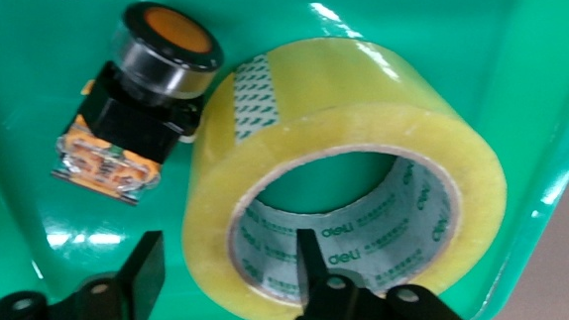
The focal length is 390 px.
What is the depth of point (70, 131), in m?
0.13
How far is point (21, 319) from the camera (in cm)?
9.9
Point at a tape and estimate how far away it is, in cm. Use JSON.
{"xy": [312, 99], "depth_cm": 11.2}
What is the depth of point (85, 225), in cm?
18.3
